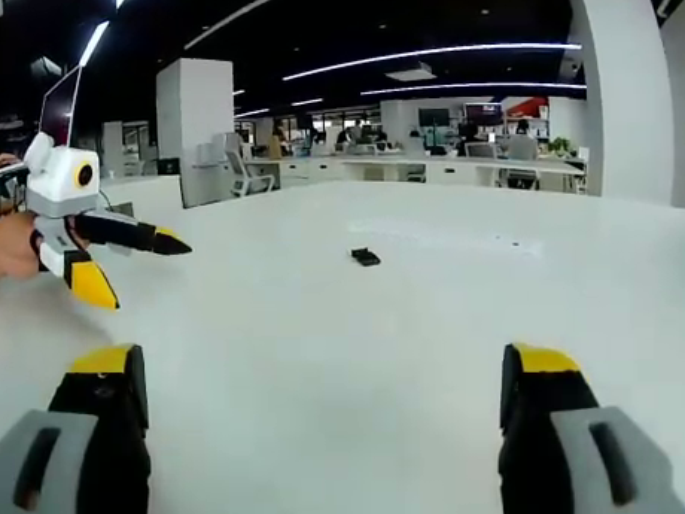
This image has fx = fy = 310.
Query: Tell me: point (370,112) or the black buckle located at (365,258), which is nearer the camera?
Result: black buckle located at (365,258)
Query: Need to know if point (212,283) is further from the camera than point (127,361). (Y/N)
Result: Y.
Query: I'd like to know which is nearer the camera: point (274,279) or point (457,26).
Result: point (274,279)
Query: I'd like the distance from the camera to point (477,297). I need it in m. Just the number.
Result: 0.273
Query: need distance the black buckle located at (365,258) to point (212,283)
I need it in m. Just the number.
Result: 0.171
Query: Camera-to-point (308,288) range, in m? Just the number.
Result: 0.308
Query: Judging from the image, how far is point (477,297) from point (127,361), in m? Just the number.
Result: 0.272
